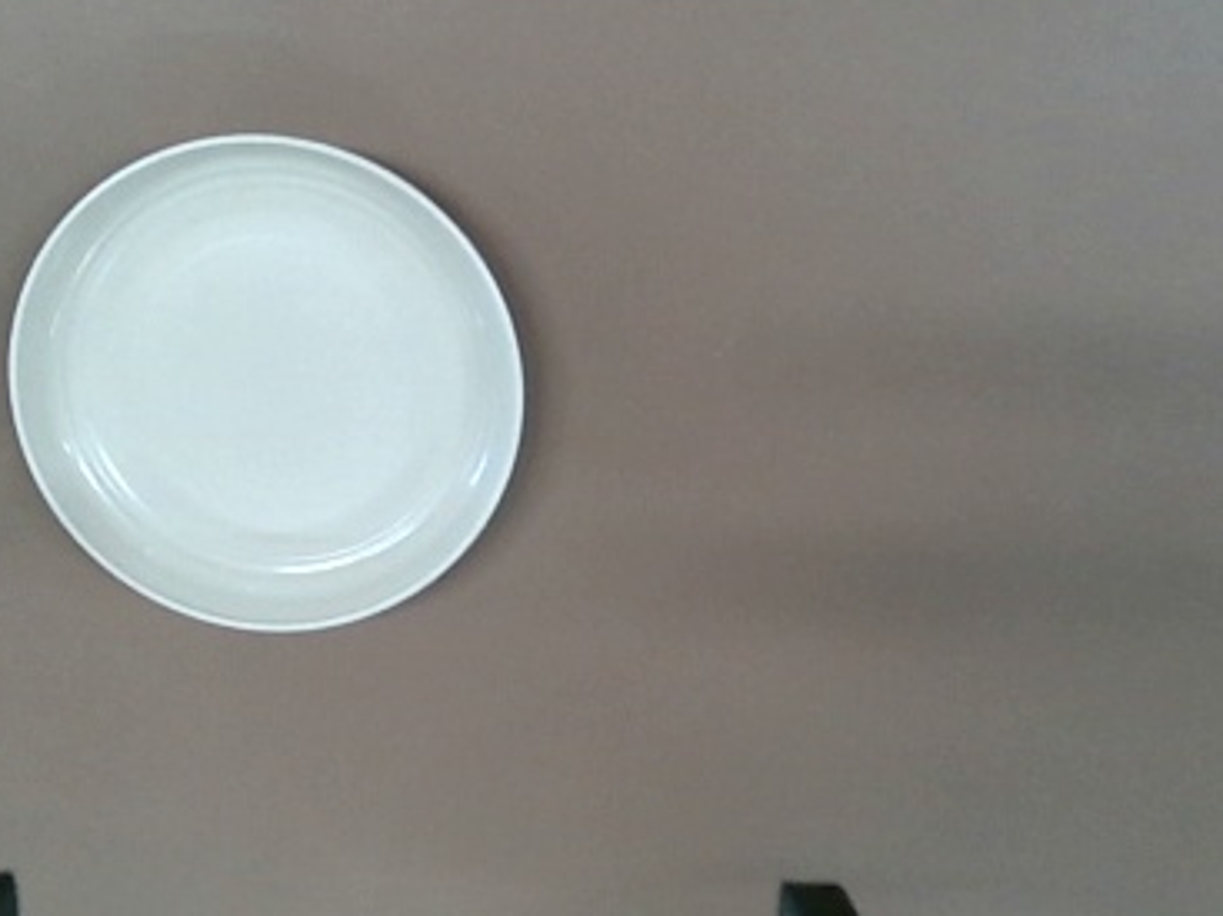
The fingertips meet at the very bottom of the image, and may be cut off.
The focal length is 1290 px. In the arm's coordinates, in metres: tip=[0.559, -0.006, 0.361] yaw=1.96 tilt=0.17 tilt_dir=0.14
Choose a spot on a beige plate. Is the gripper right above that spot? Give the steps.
Beige plate: at (268, 384)
Going straight down, the gripper lands at: (493, 349)
Offset right in the picture ≈ -0.091 m
Offset up in the picture ≈ -0.017 m
Picture right, in the arm's axes = (cos(yaw), sin(yaw)) = (cos(1.96), sin(1.96)) = (-0.379, 0.925)
Picture up, in the arm's axes = (-sin(yaw), cos(yaw)) = (-0.925, -0.379)
Move = offset right × picture right + offset up × picture up = -0.091 × (-0.379, 0.925) + (-0.017) × (-0.925, -0.379) = (0.050, -0.078) m
Goal = tip + move = (0.559, -0.006) + (0.050, -0.078) = (0.609, -0.084) m
Length of the move = √(0.050² + (-0.078)²) = 0.093 m
Lined up (within 0.02 m)? 0.093 ≥ 0.02, so no
